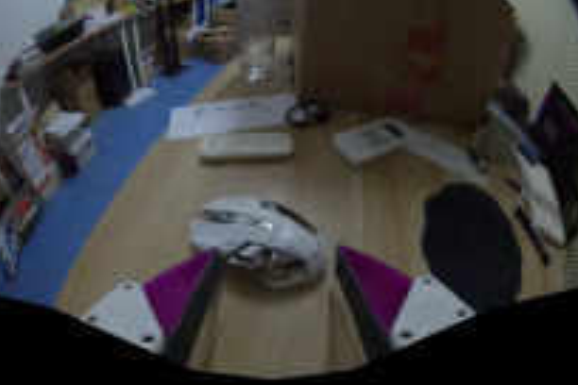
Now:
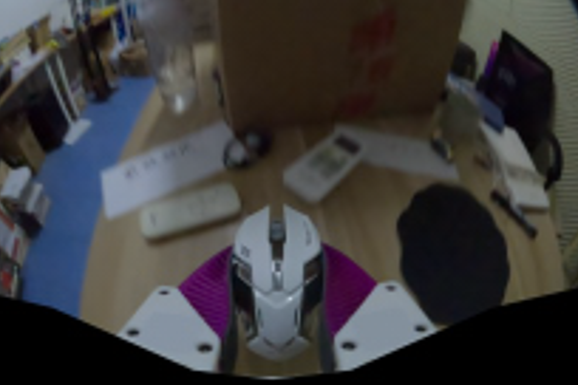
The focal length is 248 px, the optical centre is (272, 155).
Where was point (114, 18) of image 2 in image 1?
[195, 1]
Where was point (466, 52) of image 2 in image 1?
[519, 99]
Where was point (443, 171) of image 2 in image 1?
[475, 176]
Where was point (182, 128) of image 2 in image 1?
[253, 91]
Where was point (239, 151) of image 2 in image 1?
[300, 115]
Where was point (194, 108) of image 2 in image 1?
[266, 80]
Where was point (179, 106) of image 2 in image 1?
[253, 77]
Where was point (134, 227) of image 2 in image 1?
[192, 148]
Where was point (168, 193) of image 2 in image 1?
[230, 131]
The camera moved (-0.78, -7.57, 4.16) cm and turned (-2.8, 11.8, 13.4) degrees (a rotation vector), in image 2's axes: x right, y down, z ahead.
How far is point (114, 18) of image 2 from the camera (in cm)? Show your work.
In image 1: (195, 1)
Lens distortion: too large to triangulate
Estimated depth ≈ 207.3 cm
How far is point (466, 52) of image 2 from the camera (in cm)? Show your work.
In image 1: (519, 99)
Lens distortion: too large to triangulate
Estimated depth ≈ 125.7 cm
